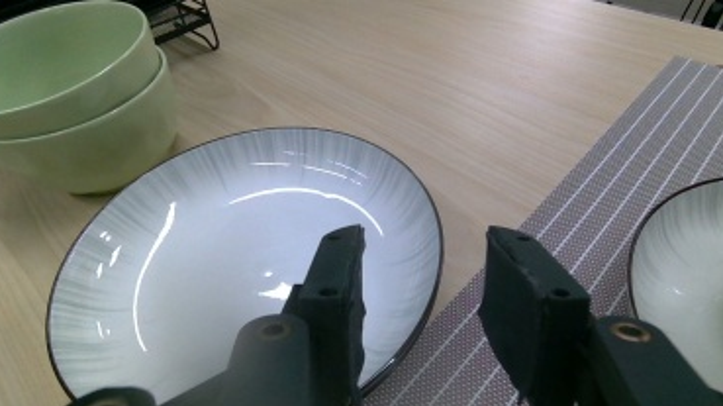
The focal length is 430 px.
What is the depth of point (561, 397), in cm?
7.6
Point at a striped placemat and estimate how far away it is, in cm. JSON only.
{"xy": [600, 177], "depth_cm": 27.2}
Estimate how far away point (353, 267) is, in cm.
8.7
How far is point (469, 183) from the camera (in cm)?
27.5
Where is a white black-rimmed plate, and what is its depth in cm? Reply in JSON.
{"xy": [238, 255], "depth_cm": 23.1}
